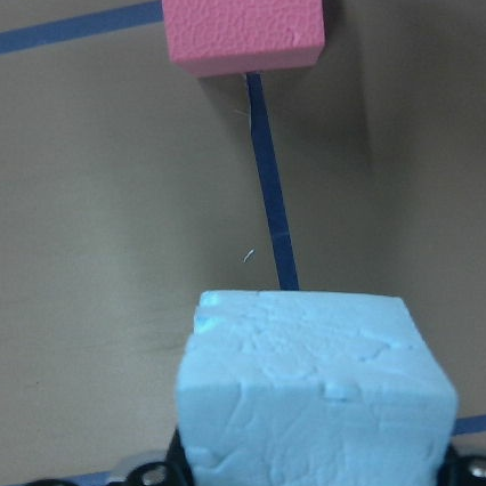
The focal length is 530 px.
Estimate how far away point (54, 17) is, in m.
0.256
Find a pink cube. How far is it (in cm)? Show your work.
Location: (239, 9)
Edges: (163, 17), (322, 1)
Apparent size = √((322 − 163)² + (17 − 1)²) = 160 px
Real size ≈ 5.8 cm
Depth = focal length × real size / apparent size = 530 × 5.8 / 160 = 19.2 cm
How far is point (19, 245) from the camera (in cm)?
27.7
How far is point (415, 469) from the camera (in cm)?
11.1
